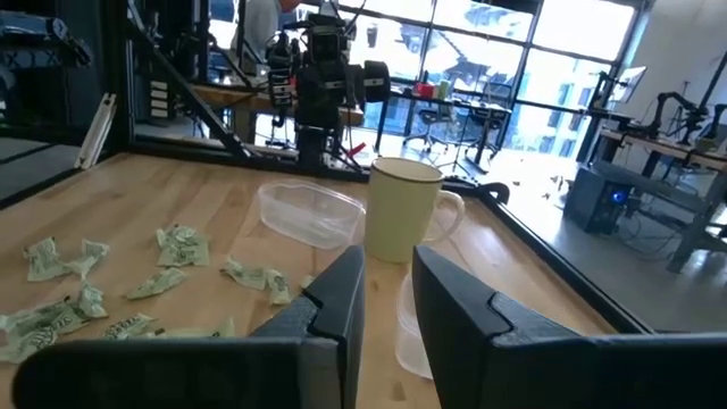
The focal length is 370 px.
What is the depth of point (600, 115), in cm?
359.9
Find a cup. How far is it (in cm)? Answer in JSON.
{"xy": [407, 193], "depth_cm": 43.9}
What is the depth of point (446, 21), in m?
4.365
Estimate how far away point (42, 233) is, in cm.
40.7
